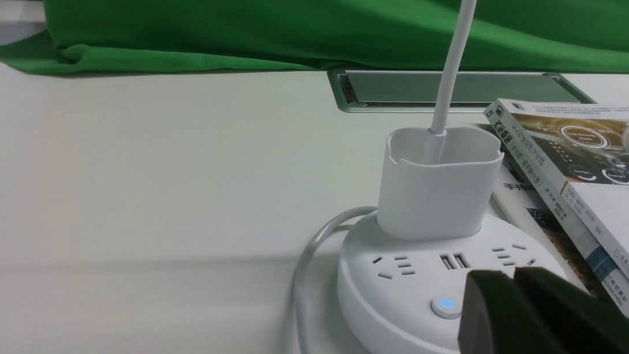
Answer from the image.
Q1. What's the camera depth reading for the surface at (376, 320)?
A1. Somewhere near 27.6 cm.

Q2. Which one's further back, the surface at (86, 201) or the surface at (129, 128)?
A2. The more distant is the surface at (129, 128).

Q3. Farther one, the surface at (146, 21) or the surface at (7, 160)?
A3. The farther one is the surface at (146, 21).

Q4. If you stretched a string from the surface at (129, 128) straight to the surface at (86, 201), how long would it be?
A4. Looks like 11.5 cm.

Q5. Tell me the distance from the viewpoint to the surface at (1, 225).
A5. Roughly 36.6 cm from the viewpoint.

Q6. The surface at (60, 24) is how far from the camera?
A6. Around 59.0 cm.

